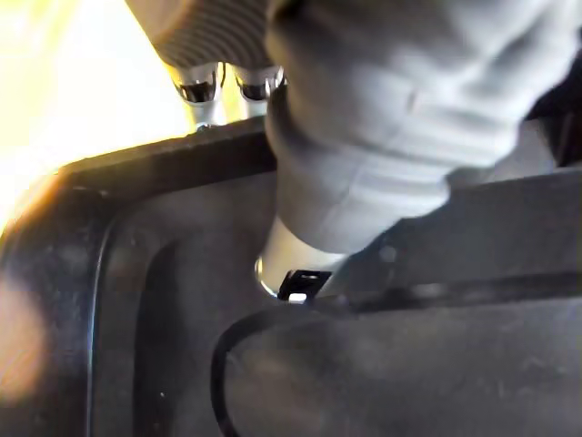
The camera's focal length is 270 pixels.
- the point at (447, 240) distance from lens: 0.077 meters
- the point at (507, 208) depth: 0.076 meters
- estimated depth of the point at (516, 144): 0.085 meters
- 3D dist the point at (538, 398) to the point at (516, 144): 0.073 meters
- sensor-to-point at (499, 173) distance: 0.083 meters
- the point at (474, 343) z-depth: 0.080 meters
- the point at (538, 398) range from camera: 0.073 meters
